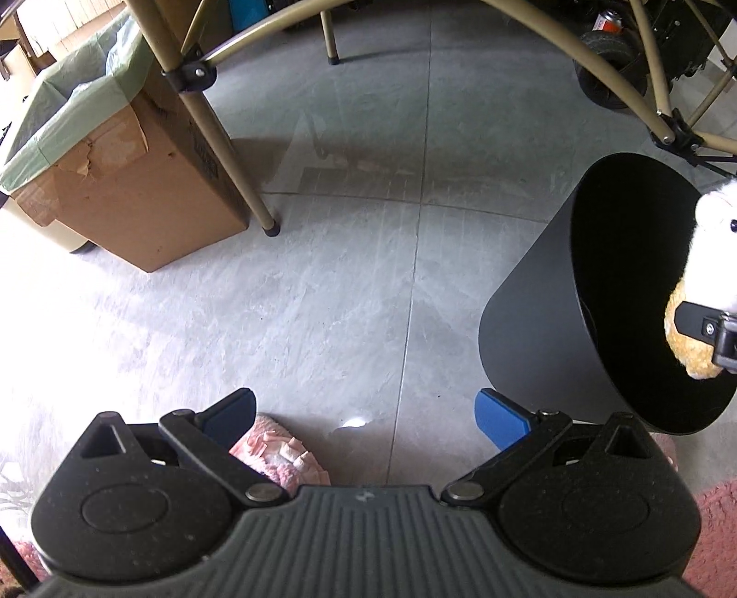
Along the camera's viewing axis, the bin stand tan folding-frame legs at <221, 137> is 11.6 inches out.
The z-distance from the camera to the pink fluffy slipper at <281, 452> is 14.4 inches.
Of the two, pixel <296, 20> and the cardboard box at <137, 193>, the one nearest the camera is pixel <296, 20>.
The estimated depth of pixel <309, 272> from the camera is 19.2 inches.
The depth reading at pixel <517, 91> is 21.7 inches.
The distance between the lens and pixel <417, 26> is 24.5 inches.
